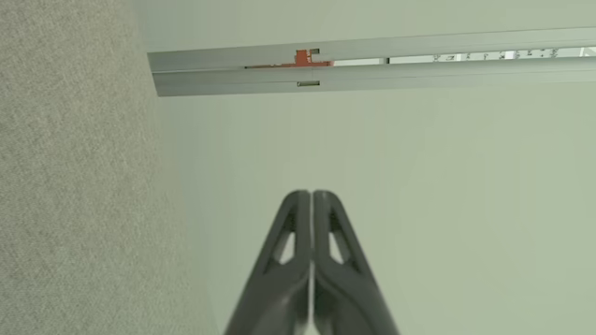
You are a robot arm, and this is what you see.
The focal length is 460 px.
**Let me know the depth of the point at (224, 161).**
77.6 centimeters

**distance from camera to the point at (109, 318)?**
28.3 centimeters

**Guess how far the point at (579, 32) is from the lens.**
64.6 centimeters

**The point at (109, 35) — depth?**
30.4 centimeters

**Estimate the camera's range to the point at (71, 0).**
26.1 centimeters

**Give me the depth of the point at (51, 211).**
23.2 centimeters

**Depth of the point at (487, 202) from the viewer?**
80.0 centimeters

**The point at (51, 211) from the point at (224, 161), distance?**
54.5 centimeters

